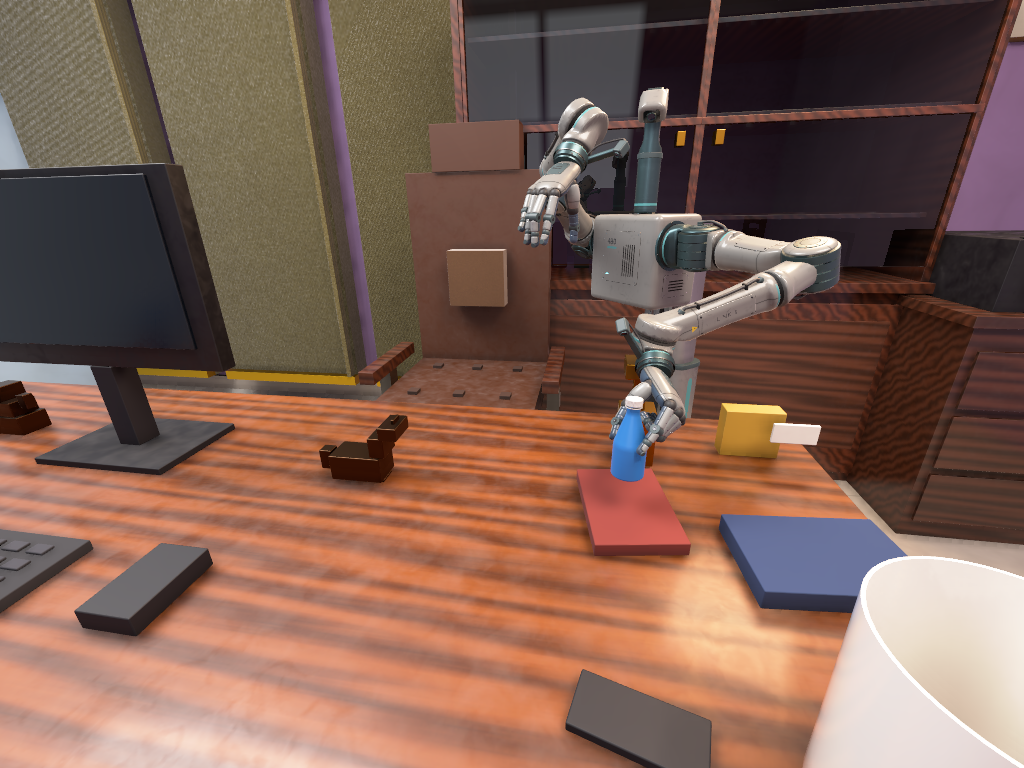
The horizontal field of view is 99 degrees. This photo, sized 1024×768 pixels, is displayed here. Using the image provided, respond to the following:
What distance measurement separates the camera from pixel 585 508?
0.719 metres

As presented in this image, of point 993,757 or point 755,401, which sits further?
point 755,401

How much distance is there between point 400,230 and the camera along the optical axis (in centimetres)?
249.2

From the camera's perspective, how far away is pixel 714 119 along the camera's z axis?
163.8cm

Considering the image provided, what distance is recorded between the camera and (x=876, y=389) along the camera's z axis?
1908 mm

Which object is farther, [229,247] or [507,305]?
[229,247]

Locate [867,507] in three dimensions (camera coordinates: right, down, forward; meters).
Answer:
(1.554, 0.540, 1.912)

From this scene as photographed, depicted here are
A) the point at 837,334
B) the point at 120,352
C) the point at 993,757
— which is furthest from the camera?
the point at 837,334

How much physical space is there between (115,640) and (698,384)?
6.673 ft

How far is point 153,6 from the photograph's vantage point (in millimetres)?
2273

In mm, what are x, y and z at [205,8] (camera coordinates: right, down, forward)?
(-1567, -1920, 2237)

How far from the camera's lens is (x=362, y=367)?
294.0cm

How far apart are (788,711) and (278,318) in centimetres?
307.8

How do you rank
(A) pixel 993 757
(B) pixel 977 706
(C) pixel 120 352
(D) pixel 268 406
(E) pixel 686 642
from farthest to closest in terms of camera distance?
(D) pixel 268 406, (C) pixel 120 352, (E) pixel 686 642, (B) pixel 977 706, (A) pixel 993 757

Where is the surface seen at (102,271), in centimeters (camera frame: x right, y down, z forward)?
(-74.1, -20.4, 79.2)

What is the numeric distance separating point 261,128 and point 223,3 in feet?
1.838

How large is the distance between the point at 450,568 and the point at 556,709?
9.20 inches

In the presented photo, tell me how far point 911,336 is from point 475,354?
1.774m

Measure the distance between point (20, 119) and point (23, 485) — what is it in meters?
3.217

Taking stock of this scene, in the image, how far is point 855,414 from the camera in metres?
1.959

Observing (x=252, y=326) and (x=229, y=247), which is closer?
(x=229, y=247)

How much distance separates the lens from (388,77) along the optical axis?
221.7 cm

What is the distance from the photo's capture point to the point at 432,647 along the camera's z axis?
0.514 metres
